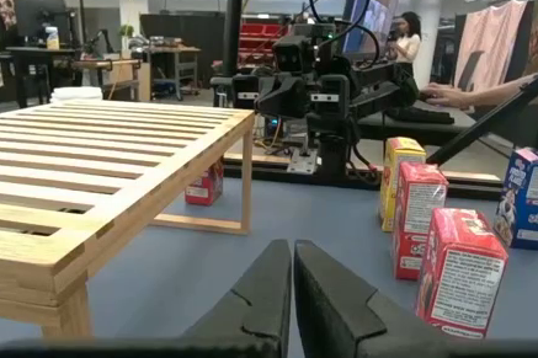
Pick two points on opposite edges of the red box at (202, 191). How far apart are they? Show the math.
Physical size ≈ 7.6 cm
Opposite edges: (190, 203), (223, 173)
Size in the image = √((223 - 190)² + (203 - 173)²) = 45 px
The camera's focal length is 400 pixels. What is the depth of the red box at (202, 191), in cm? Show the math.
Depth = focal length · physical size / size in the image = 400 · 7.6 / 45 = 67.6 cm
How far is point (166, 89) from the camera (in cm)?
572.4
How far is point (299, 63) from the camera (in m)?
0.582
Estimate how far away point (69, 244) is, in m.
0.157
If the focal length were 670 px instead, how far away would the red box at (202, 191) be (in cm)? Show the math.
Depth = focal length · physical size / size in the image = 670 · 7.6 / 45 = 113.2 cm
